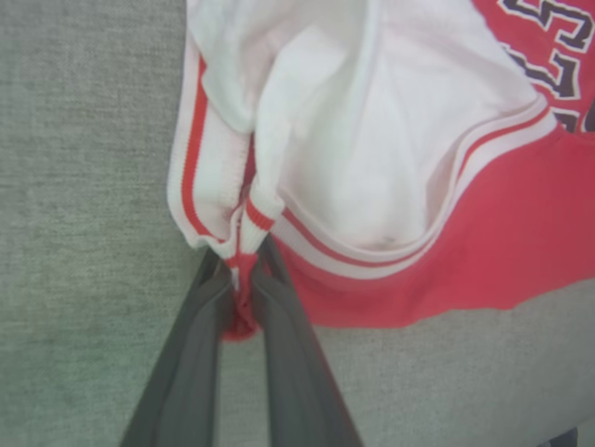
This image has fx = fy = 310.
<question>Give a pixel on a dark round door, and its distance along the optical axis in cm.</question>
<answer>This photo doesn't show any dark round door.</answer>
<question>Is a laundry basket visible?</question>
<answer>no</answer>
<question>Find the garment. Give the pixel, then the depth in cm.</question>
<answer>(483, 261), 15.0 cm</answer>
